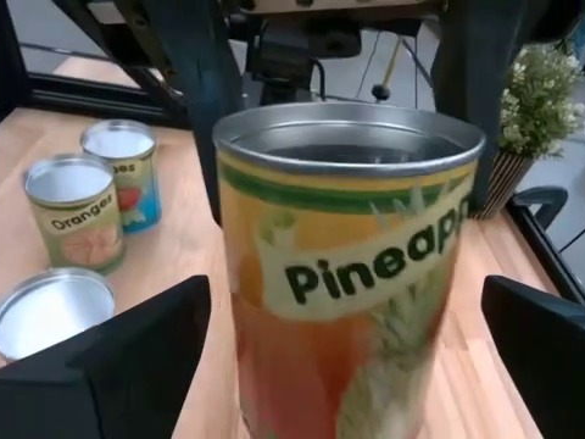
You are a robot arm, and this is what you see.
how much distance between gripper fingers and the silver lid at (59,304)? 22.1 centimetres
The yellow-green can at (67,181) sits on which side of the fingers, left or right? Left
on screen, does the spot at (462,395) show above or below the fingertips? Below
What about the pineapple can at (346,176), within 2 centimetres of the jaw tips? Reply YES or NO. NO
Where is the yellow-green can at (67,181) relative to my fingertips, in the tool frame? Left 21.5 centimetres, down 2.6 centimetres, forward 21.7 centimetres
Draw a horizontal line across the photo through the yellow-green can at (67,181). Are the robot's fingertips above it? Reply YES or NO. NO
